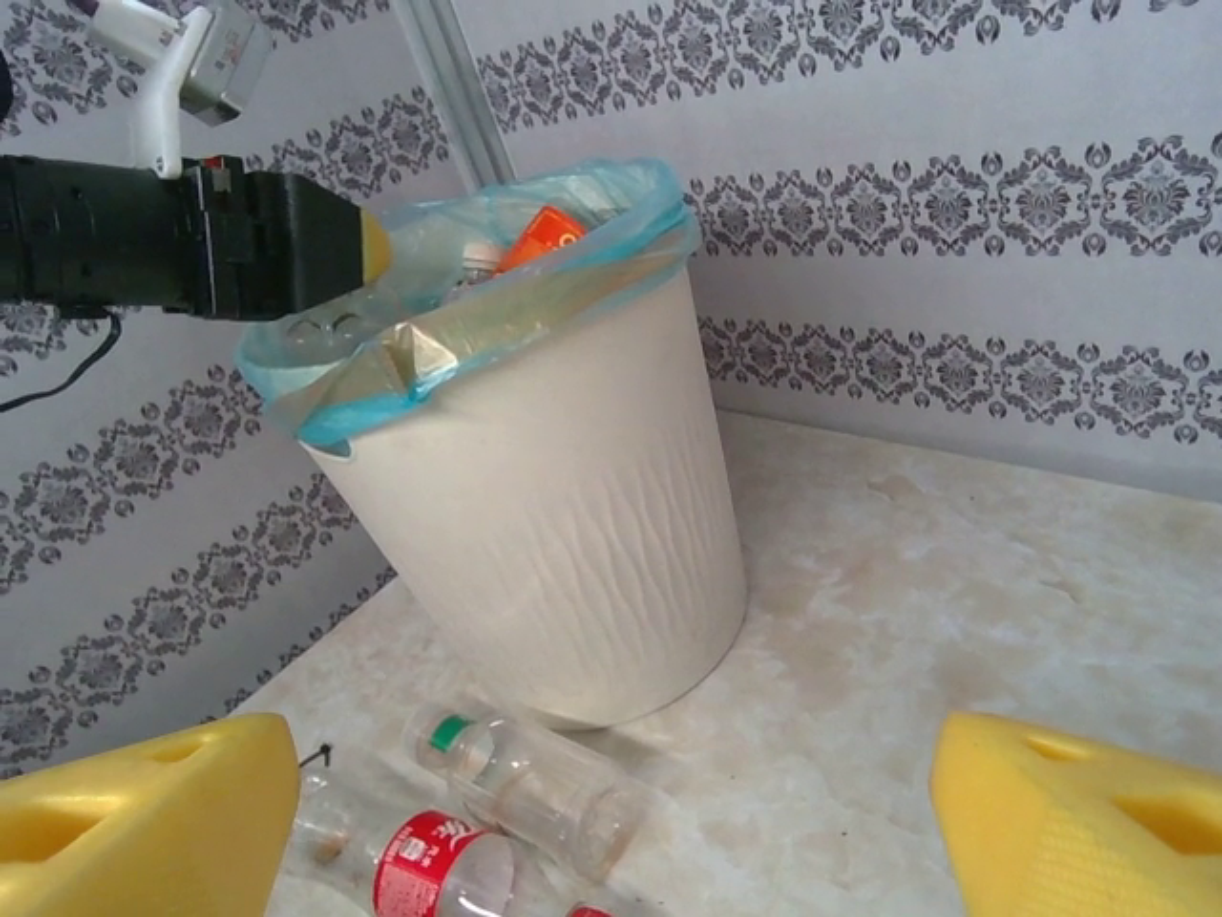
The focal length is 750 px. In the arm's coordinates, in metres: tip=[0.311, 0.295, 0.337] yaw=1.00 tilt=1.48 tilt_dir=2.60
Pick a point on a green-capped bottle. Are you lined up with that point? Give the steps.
Green-capped bottle: at (535, 780)
Where the gripper would land if it went straight down: below the picture
Offset right in the picture ~ -0.133 m
Offset up in the picture ~ 0.208 m
Picture right, in the arm's axes = (cos(yaw), sin(yaw)) = (cos(1.00), sin(1.00)) = (0.540, 0.841)
Picture up, in the arm's axes = (-sin(yaw), cos(yaw)) = (-0.841, 0.540)
Move = offset right * picture right + offset up * picture up = -0.133 * (0.540, 0.841) + 0.208 * (-0.841, 0.540) = (-0.247, 0.000) m
Target = tip + move = (0.311, 0.295) + (-0.247, 0.000) = (0.064, 0.295) m
Distance to move = sqrt((-0.247)**2 + 0.000**2) = 0.247 m
Lined up (within 0.02 m)? 0.247 >= 0.02, so no
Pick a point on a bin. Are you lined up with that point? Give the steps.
Bin: at (554, 478)
Where the gripper would land if it went straight down: below the picture
Offset right in the picture ~ -0.065 m
Offset up in the picture ~ 0.257 m
Picture right, in the arm's axes = (cos(yaw), sin(yaw)) = (cos(1.00), sin(1.00)) = (0.540, 0.841)
Picture up, in the arm's axes = (-sin(yaw), cos(yaw)) = (-0.841, 0.540)
Move = offset right * picture right + offset up * picture up = -0.065 * (0.540, 0.841) + 0.257 * (-0.841, 0.540) = (-0.251, 0.084) m
Target = tip + move = (0.311, 0.295) + (-0.251, 0.084) = (0.060, 0.379) m
Distance to move = sqrt((-0.251)**2 + 0.084**2) = 0.265 m
Lined up (within 0.02 m)? 0.265 >= 0.02, so no
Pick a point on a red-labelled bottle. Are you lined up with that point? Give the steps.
Red-labelled bottle: at (424, 862)
Where the gripper would land if it went straight down: below the picture
Offset right in the picture ~ -0.185 m
Offset up in the picture ~ 0.162 m
Picture right, in the arm's axes = (cos(yaw), sin(yaw)) = (cos(1.00), sin(1.00)) = (0.540, 0.841)
Picture up, in the arm's axes = (-sin(yaw), cos(yaw)) = (-0.841, 0.540)
Move = offset right * picture right + offset up * picture up = -0.185 * (0.540, 0.841) + 0.162 * (-0.841, 0.540) = (-0.236, -0.068) m
Target = tip + move = (0.311, 0.295) + (-0.236, -0.068) = (0.075, 0.227) m
Distance to move = sqrt((-0.236)**2 + (-0.068)**2) = 0.246 m
Lined up (within 0.02 m)? 0.246 >= 0.02, so no
